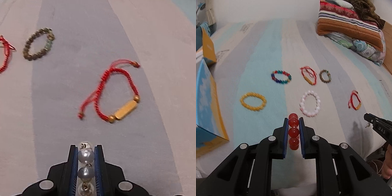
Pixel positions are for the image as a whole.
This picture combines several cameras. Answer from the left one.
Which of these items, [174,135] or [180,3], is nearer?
[174,135]

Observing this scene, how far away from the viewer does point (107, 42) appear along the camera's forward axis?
0.262 m

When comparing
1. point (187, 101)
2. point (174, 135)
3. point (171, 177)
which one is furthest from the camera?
point (187, 101)

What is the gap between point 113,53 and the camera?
0.248 m

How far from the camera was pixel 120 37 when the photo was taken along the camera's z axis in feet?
0.875

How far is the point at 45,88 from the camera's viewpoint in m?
0.220

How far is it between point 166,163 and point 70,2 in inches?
13.96

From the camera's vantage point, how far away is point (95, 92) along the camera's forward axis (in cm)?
21.4

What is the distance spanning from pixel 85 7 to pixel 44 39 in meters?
0.120

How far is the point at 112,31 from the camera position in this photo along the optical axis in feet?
0.908

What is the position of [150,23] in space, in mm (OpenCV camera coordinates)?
(95, -133, 289)

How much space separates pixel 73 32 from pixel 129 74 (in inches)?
4.80

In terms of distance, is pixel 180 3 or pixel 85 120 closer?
pixel 85 120

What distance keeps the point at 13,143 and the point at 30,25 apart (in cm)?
22.8

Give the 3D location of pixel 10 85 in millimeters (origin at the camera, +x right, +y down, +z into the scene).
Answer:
(-120, -19, 225)

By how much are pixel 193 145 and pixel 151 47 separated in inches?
6.02

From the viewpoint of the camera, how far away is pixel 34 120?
0.198 metres

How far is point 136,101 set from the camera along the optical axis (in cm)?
20.2

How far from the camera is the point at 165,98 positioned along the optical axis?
8.15 inches

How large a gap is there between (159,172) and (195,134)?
0.063 metres

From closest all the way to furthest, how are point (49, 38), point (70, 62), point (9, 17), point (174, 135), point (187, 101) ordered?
point (174, 135), point (187, 101), point (70, 62), point (49, 38), point (9, 17)

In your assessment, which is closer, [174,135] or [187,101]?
[174,135]

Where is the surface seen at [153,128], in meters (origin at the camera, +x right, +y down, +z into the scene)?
(0.062, 0.033, 0.189)
